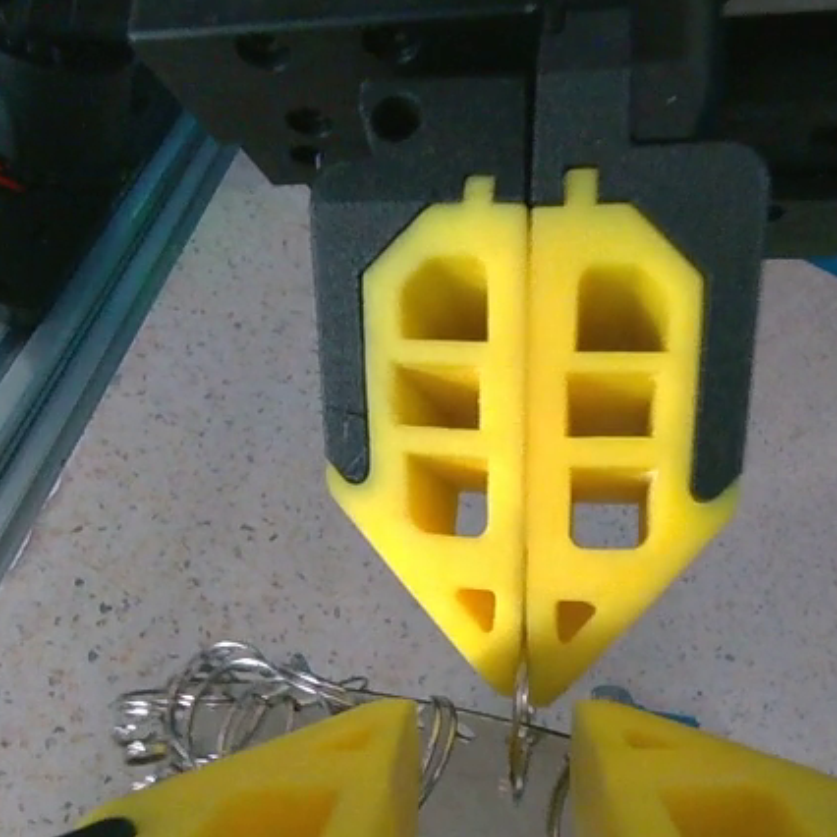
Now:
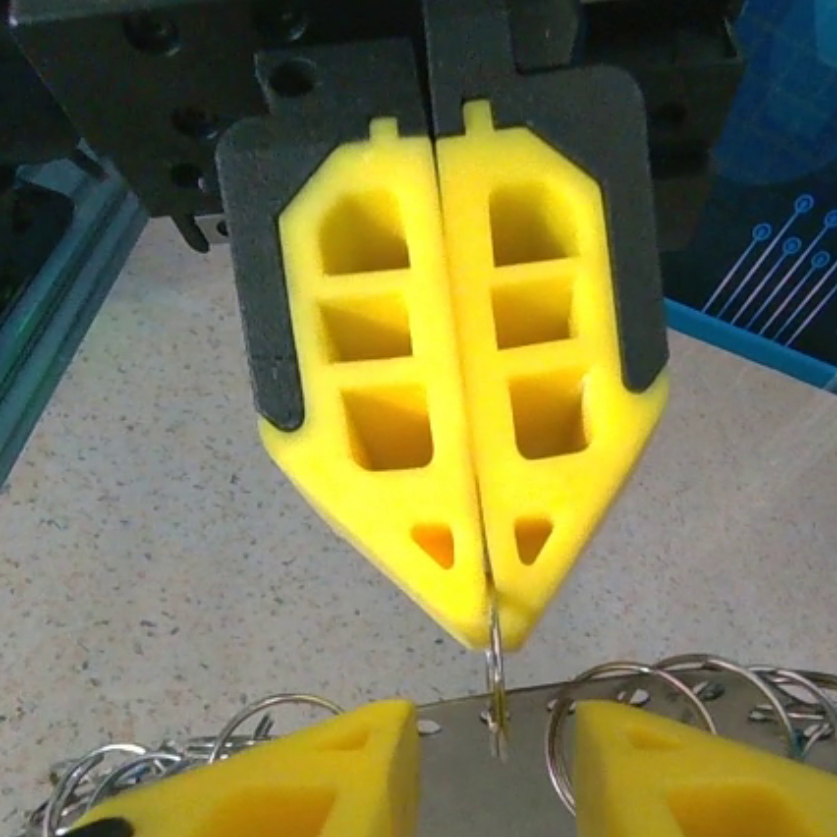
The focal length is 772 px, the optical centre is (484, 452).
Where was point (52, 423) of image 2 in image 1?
[162, 315]
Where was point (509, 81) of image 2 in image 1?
moved
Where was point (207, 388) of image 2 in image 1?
[315, 288]
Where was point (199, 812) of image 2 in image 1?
on the gripper
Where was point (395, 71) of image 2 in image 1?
moved
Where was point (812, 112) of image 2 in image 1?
out of view
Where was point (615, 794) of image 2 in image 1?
on the gripper
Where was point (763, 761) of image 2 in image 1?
on the gripper
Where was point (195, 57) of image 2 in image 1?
moved
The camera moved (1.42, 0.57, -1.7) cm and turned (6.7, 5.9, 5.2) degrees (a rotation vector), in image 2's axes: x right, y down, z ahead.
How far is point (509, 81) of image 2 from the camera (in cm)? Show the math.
Match in image 1: it moved, so can't triangulate
Estimated depth ~ 9.4 cm
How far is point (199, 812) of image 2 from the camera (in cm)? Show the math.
Match in image 1: it moves with the camera, so can't triangulate
Estimated depth ~ 6.6 cm
